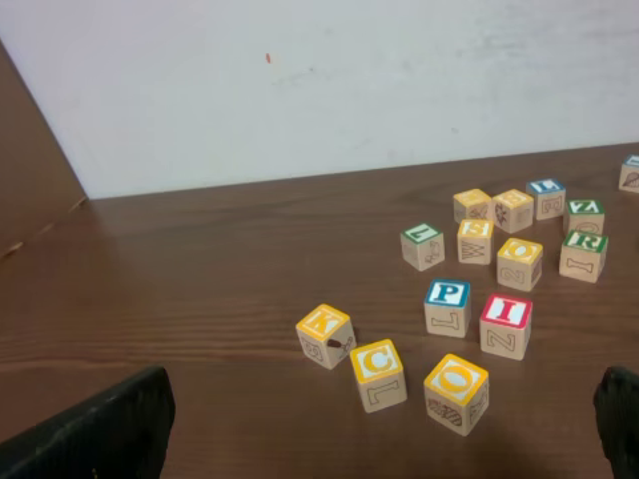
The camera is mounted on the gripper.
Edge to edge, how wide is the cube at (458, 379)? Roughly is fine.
4cm
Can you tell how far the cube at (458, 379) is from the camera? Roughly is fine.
26cm
